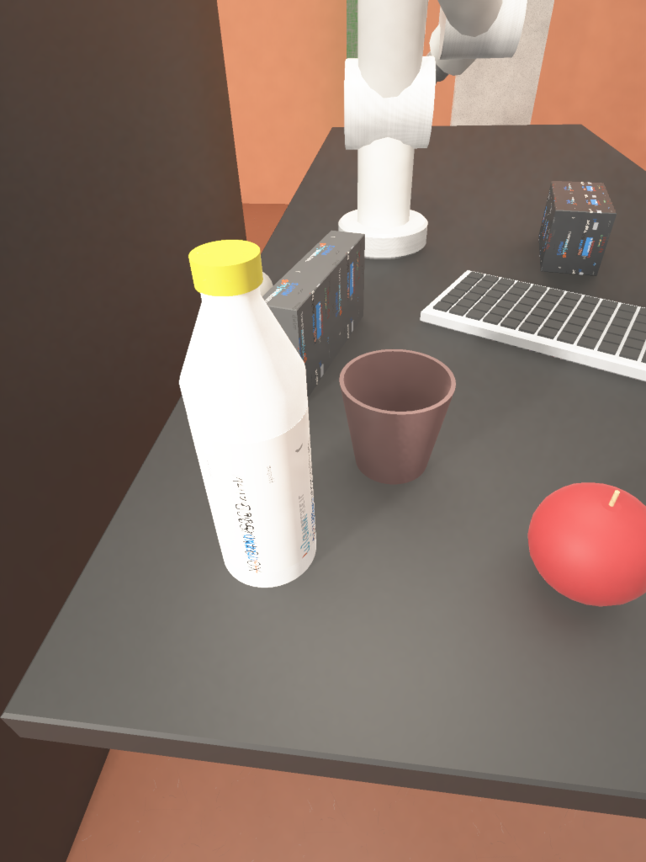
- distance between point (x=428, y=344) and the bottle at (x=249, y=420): 0.346 m
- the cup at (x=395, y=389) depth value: 0.405 m
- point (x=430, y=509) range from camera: 0.367 m
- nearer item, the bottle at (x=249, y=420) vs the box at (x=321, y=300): the bottle
